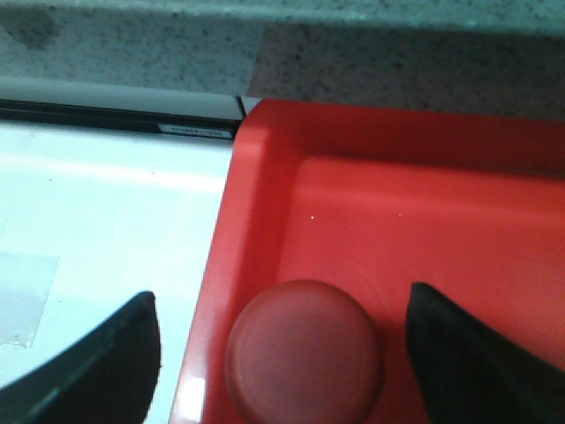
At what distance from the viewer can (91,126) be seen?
0.23 metres

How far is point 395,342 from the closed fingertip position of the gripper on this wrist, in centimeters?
7.3

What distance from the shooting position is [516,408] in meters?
0.07

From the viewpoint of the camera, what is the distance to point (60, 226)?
21.2 cm

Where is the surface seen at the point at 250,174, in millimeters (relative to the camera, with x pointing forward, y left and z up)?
(176, 12, 11)

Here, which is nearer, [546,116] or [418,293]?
[418,293]

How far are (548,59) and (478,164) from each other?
7.6 cm

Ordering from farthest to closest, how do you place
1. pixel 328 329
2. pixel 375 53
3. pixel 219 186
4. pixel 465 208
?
pixel 219 186
pixel 465 208
pixel 375 53
pixel 328 329

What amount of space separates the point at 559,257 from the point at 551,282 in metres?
0.01

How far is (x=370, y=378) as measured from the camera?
98 mm

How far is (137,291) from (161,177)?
56 mm

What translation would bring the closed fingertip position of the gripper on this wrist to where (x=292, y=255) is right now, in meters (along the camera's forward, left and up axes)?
(0.074, -0.003, 0.008)

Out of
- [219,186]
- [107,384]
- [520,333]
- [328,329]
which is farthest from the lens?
[219,186]

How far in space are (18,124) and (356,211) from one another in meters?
0.19

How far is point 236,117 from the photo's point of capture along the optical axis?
21.2cm

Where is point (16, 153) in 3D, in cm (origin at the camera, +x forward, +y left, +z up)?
(23.0, 13.8, 2.6)

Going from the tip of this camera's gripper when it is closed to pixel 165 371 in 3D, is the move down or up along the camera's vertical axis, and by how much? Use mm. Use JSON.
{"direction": "down", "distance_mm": 39}

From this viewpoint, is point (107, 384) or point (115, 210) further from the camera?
point (115, 210)

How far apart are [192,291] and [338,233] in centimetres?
6.9

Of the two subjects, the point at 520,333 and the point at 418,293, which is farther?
the point at 520,333

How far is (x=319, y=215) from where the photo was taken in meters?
0.20

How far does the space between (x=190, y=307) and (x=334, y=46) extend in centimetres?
12.4

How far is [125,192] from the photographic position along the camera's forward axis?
0.21m

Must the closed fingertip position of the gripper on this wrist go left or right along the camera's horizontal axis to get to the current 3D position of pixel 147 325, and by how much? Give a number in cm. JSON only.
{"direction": "left", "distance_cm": 3.4}

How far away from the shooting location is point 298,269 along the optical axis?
7.38 inches

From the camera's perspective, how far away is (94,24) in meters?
0.14

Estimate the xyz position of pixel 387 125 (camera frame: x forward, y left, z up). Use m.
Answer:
(0.174, -0.043, 0.030)
